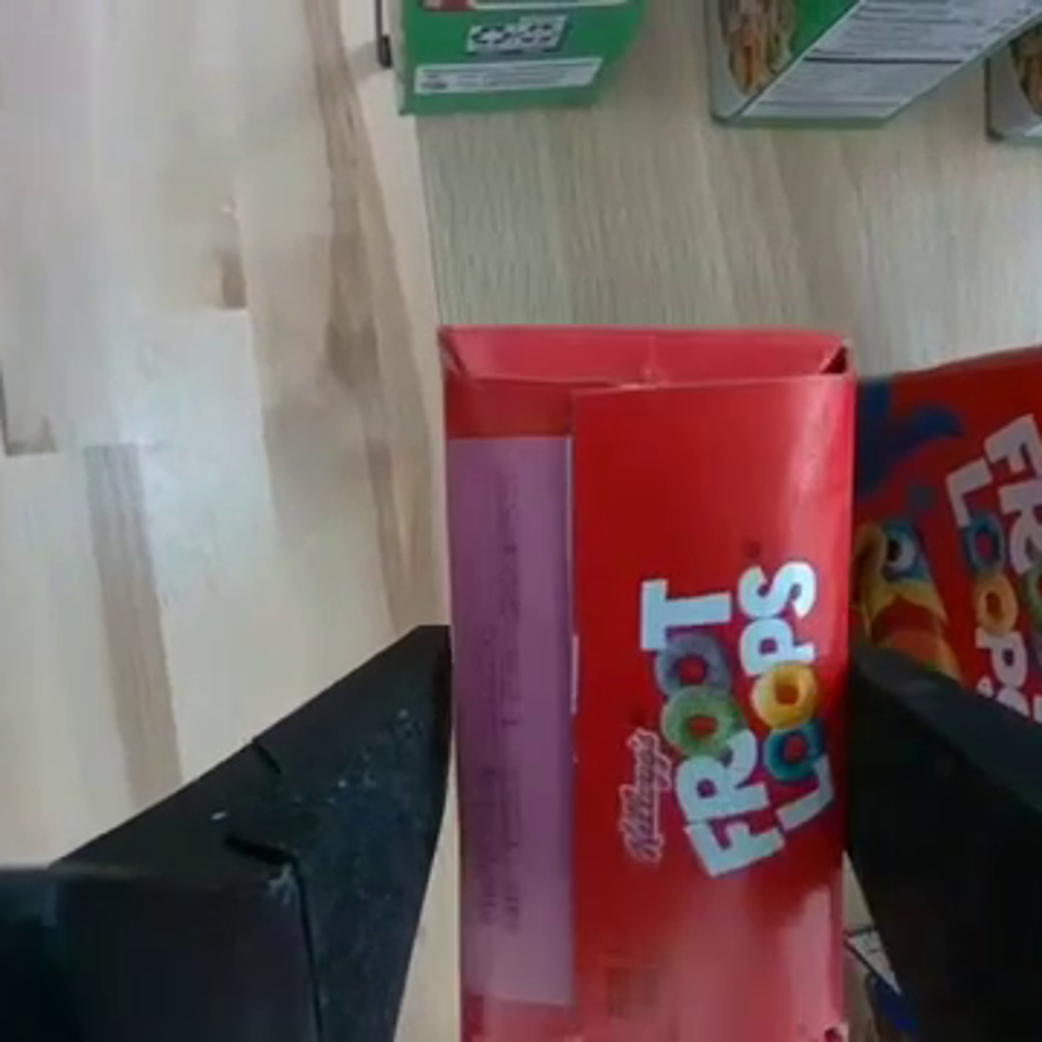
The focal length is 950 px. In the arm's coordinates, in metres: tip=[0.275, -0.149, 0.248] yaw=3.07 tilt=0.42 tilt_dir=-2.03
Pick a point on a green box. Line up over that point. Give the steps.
Green box: at (496, 56)
Where the gripper would land: (657, 679)
Gap right in the image ≈ -0.013 m
Gap up in the image ≈ 0.105 m
Image right, in the arm's axes = (cos(yaw), sin(yaw)) = (cos(3.07), sin(3.07)) = (-0.997, 0.072)
Image up, in the arm's axes = (-sin(yaw), cos(yaw)) = (-0.072, -0.997)
Move = gap right · image right + gap up · image up = -0.013 · (-0.997, 0.072) + 0.105 · (-0.072, -0.997) = (0.005, -0.106) m
Target = tip + move = (0.275, -0.149) + (0.005, -0.106) = (0.280, -0.255) m
Distance to move = √(0.005² + (-0.106)²) = 0.106 m
Lined up already (within 0.02 m)? 0.106 ≥ 0.02, so no
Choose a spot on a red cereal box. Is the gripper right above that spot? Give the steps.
Red cereal box: at (649, 444)
Where the gripper would land: (657, 679)
Gap right in the image ≈ -0.007 m
Gap up in the image ≈ 0.025 m
Image right, in the arm's axes = (cos(yaw), sin(yaw)) = (cos(3.07), sin(3.07)) = (-0.997, 0.072)
Image up, in the arm's axes = (-sin(yaw), cos(yaw)) = (-0.072, -0.997)
Move = gap right · image right + gap up · image up = -0.007 · (-0.997, 0.072) + 0.025 · (-0.072, -0.997) = (0.005, -0.025) m
Target = tip + move = (0.275, -0.149) + (0.005, -0.025) = (0.280, -0.174) m
Distance to move = √(0.005² + (-0.025)²) = 0.025 m
Lined up (within 0.02 m)? 0.025 ≥ 0.02, so no
